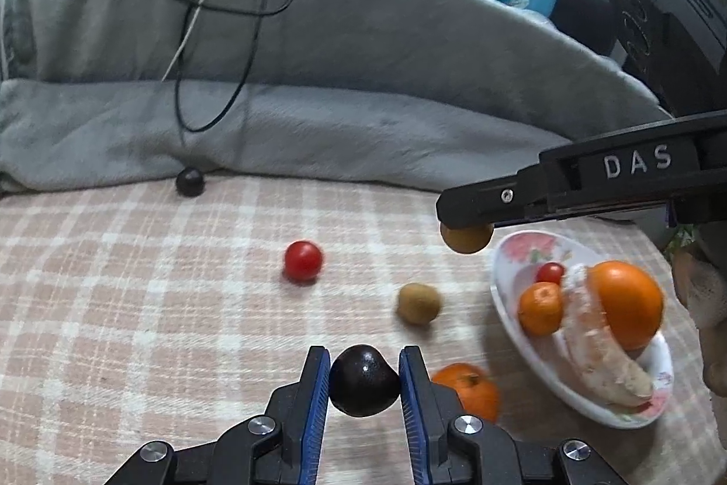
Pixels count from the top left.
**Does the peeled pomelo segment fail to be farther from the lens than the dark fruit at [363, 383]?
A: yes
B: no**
B

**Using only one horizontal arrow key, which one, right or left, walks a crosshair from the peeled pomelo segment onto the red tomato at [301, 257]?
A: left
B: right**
A

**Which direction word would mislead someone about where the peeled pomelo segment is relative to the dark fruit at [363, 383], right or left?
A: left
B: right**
A

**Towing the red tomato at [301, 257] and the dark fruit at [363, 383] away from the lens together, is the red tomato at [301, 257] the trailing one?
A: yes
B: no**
B

